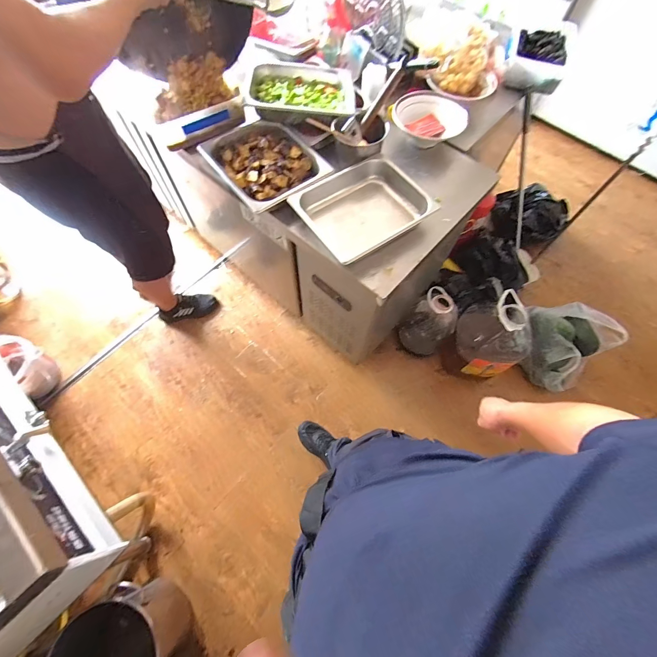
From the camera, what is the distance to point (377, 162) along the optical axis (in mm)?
949

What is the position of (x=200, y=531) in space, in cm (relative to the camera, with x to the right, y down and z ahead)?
(-50.0, 79.2, 129.6)

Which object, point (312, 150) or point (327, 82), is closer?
point (312, 150)

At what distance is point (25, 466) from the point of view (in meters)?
0.810

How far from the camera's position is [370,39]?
1.091m

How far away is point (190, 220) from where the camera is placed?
162.5cm

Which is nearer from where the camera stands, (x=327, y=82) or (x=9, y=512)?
(x=9, y=512)

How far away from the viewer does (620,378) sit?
4.850 feet

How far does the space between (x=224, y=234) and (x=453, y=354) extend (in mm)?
1193

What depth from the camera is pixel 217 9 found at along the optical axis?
0.937m

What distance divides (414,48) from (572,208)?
4.477 ft

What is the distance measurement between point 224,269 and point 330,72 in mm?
1058

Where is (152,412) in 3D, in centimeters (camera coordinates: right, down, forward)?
(-77.5, 36.9, 146.6)

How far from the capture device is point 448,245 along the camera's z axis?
1.394 metres

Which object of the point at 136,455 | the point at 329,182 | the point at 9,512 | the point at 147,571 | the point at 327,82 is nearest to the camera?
the point at 9,512

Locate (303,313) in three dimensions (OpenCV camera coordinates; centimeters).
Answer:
(-10.4, -6.6, 141.5)

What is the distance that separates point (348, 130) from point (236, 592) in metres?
1.604

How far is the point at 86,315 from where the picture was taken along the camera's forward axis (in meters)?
1.687

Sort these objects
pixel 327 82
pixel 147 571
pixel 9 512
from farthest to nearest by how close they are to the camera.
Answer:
pixel 147 571, pixel 327 82, pixel 9 512

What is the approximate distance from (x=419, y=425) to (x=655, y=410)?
1.135 m

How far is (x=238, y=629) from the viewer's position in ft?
3.825

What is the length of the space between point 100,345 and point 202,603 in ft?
3.905

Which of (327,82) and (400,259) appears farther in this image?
(327,82)
